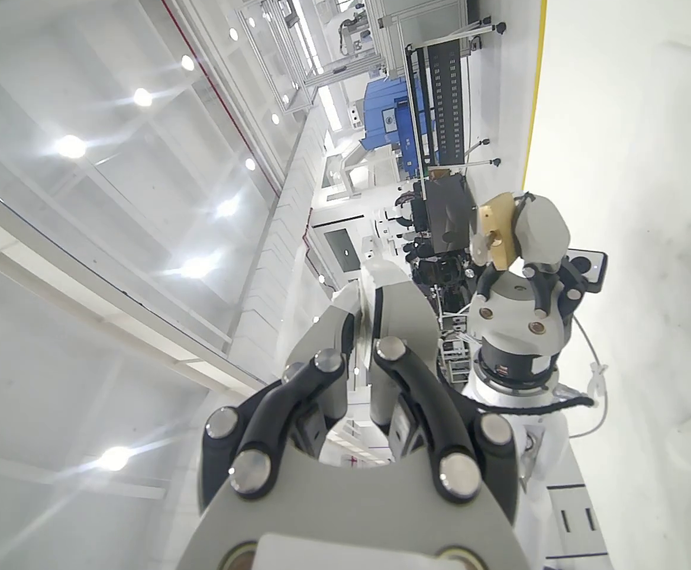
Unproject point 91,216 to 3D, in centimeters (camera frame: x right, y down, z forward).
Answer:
(-242.8, -65.2, 255.6)

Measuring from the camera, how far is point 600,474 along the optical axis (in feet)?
1.393

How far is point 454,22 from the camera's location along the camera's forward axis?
2.248 meters

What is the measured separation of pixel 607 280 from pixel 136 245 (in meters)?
3.637

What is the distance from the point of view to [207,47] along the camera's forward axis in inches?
146.07

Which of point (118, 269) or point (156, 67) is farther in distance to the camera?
point (156, 67)

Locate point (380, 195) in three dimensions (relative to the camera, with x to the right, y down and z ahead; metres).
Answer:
(0.698, -1.712, 5.356)

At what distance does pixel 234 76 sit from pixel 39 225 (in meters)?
3.449

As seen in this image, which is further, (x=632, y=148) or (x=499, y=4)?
(x=499, y=4)

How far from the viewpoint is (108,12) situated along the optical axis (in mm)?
2637

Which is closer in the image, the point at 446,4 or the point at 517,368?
the point at 517,368

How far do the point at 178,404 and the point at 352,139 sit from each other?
5.411 metres

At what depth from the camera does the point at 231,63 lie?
4097mm

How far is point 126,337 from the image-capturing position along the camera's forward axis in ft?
8.843

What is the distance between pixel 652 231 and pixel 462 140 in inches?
105.30

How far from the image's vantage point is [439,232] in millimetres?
4265

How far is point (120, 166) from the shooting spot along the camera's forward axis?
2.799 metres

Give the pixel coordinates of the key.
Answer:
[365,327]
